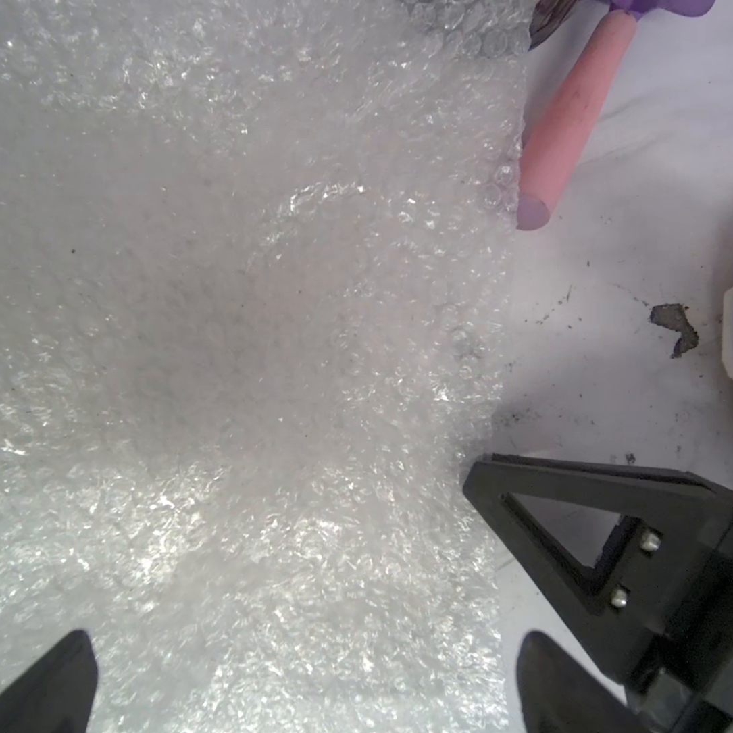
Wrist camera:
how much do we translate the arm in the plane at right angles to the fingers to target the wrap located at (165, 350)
Left 2.2 inches and up 1.0 inches
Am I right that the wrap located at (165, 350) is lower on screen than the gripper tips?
No
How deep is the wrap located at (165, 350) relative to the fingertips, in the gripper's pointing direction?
3.9 inches
